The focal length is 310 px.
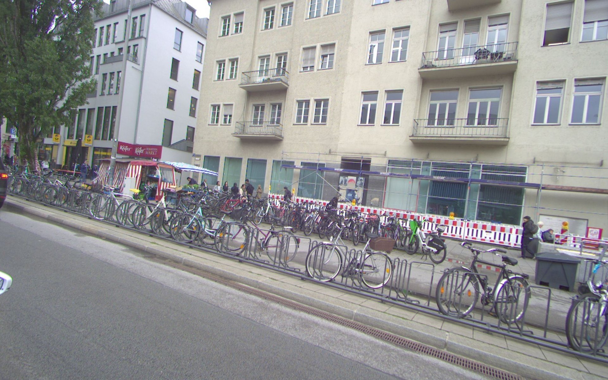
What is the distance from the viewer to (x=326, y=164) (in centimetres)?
2214

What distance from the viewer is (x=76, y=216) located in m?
9.00

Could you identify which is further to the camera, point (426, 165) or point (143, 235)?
point (426, 165)

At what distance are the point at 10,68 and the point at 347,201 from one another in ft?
90.0

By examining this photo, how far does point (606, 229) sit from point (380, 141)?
468 inches

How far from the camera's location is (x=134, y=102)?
33.4 m

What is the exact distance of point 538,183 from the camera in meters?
15.9

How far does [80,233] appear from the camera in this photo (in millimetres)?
7579

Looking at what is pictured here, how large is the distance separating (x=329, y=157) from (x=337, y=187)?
215 cm

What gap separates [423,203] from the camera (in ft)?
60.9

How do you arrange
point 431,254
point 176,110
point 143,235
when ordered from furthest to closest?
point 176,110
point 431,254
point 143,235

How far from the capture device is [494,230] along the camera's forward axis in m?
15.8

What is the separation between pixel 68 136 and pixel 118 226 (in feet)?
131

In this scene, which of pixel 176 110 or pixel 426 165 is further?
pixel 176 110

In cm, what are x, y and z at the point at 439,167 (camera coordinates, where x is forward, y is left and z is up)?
(1818, -779, 175)

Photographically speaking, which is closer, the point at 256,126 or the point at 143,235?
the point at 143,235

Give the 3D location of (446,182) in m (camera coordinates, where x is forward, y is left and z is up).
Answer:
(18.13, -8.20, 0.91)

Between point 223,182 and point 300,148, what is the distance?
318 inches

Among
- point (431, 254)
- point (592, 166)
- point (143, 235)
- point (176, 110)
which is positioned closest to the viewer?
point (143, 235)

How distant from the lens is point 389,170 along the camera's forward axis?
2000 cm

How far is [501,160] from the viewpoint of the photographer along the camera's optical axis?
1687 cm

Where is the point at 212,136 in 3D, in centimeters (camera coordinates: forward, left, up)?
(2818, 837, 535)

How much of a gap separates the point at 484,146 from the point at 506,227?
4.50 m
